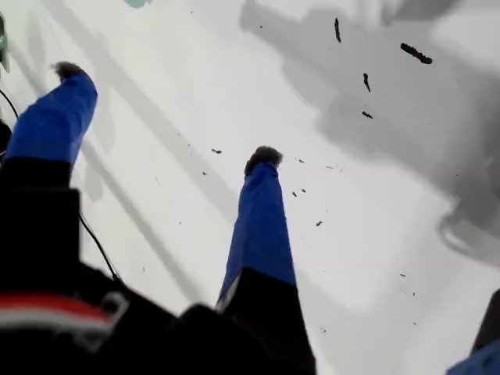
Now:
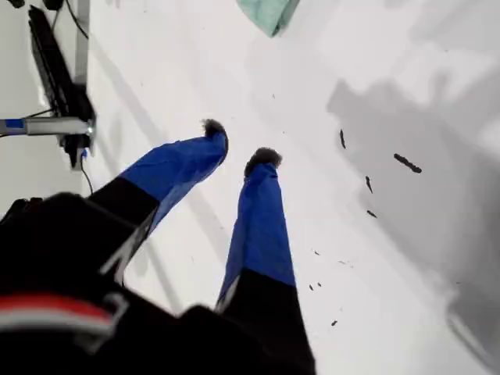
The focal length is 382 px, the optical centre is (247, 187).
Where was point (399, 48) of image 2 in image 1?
out of view
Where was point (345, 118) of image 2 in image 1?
[336, 3]
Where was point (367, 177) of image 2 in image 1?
[365, 74]
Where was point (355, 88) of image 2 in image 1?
out of view
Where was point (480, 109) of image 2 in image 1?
out of view
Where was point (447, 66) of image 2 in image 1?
out of view
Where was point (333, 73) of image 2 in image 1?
out of view
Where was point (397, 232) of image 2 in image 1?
[394, 132]
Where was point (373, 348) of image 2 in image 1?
[364, 245]
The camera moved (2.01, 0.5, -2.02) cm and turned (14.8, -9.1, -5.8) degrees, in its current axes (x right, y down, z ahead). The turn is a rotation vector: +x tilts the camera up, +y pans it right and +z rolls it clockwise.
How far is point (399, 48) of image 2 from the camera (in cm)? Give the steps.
Same point in image 1: out of view, so can't triangulate
Estimated depth: about 15.6 cm
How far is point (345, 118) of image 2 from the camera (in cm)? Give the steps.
Same point in image 1: (336, 3)
Lens distortion: small
With the camera's turn undone = (336, 3) rotated by (-14.8, 9.1, 5.8) degrees = (406, 119)
Shift in x = 406 - 345 = 61 px
Pixels from centre = 406 - 247 = 159 px
Depth = (focal length * move right - pixels from centre * move ahead) / shift = (382 * 2.01 - 159 * (-2.02)) / 61 = (767.82 - (-321.18)) / 61 = 1089 / 61 = 17.9 cm
